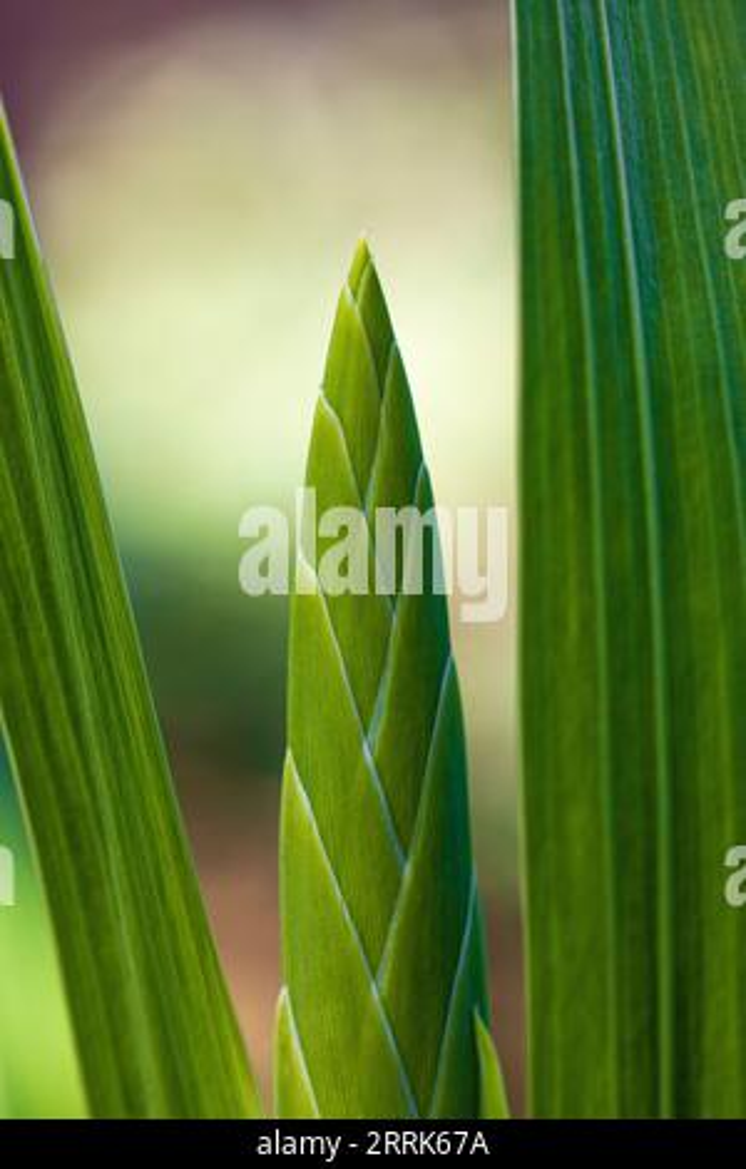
Question: Estimate the overlapping leaf sheath at 374,784's real width, not how big it looks in the image.
Answer: 2 centimeters

Question: How far off is the overlapping leaf sheath at 374,784 from whoever took this picture?
Answer: 19 centimeters

